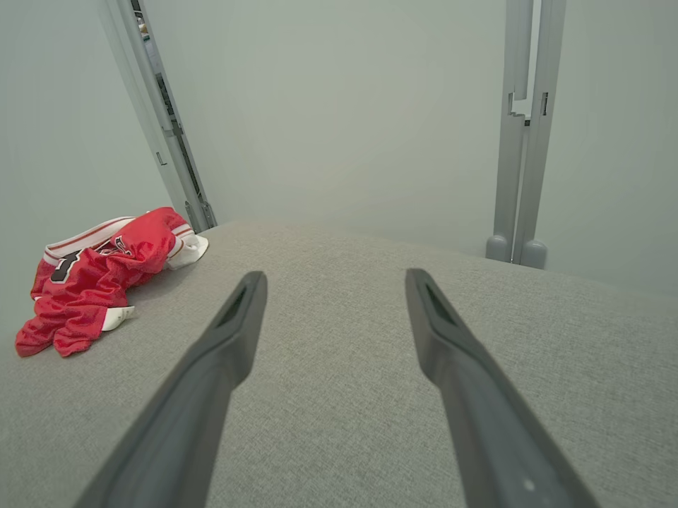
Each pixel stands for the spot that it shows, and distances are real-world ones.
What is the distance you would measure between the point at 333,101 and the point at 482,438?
818 mm

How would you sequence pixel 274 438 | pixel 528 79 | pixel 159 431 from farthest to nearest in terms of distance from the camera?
pixel 528 79, pixel 274 438, pixel 159 431

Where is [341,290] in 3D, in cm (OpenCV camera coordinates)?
(0.3, 4.0, 38.1)

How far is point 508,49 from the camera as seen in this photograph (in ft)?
1.829

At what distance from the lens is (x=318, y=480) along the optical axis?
0.693ft

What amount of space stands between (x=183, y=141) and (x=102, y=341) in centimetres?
101.6

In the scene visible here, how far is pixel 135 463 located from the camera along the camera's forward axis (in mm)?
54

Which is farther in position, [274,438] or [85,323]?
[85,323]

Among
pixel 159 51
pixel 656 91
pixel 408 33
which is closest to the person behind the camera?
pixel 656 91

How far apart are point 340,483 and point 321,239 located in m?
0.353

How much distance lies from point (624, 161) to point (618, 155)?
0.044 ft

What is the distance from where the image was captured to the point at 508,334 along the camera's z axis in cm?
29.3

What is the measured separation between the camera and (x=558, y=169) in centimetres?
59.6

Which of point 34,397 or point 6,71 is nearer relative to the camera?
point 34,397

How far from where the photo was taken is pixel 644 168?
0.526 meters

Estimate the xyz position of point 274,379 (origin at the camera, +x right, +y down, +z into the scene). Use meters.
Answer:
(-0.052, 0.103, 0.283)

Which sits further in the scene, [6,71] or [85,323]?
[6,71]

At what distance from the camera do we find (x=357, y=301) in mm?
358

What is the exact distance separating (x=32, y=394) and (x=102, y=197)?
64.2 cm

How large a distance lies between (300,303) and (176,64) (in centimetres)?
104.1

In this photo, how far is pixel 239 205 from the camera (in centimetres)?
119.3

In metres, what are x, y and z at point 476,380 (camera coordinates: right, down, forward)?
(0.029, 0.027, 0.074)

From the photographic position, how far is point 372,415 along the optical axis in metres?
0.243
